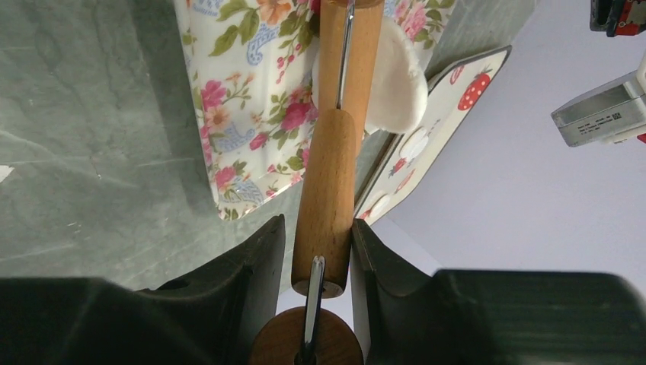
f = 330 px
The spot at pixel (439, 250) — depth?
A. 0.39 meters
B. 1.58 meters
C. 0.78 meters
C
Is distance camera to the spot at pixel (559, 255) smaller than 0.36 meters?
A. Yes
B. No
B
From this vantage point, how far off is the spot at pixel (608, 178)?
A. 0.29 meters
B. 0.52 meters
B
